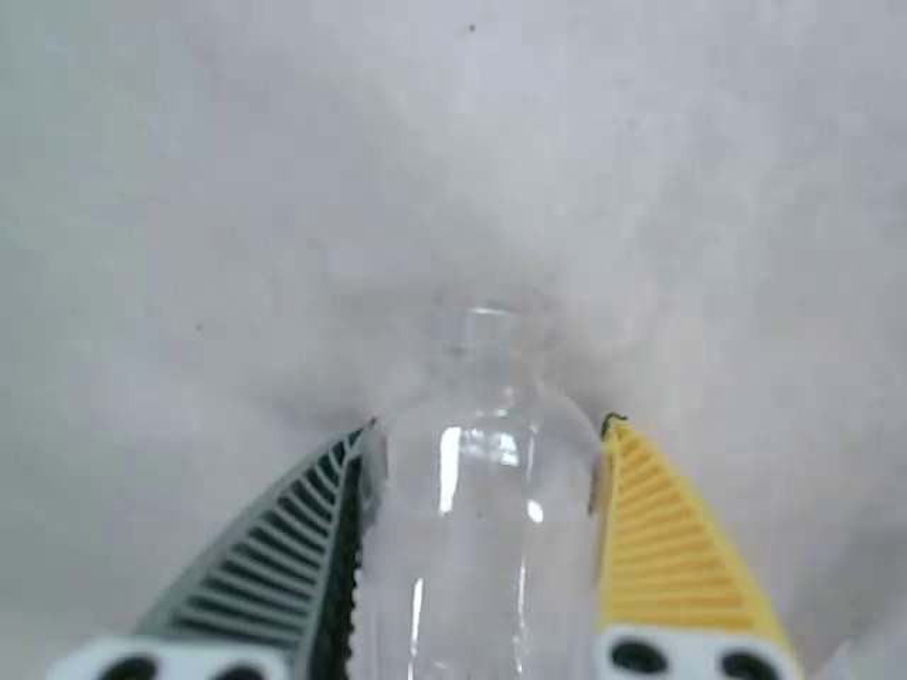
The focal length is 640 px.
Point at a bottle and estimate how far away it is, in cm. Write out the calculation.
Location: (483, 523)
Edge pixels: (361, 488), (592, 496)
Size in the image = sqrt((592 - 361)^2 + (496 - 488)^2) = 231 px
Real size: about 4.6 cm
Distance = focal length * real size / size in the image = 640 * 4.6 / 231 = 12.7 cm
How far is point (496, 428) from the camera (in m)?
0.126
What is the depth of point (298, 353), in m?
0.121
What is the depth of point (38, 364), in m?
0.120
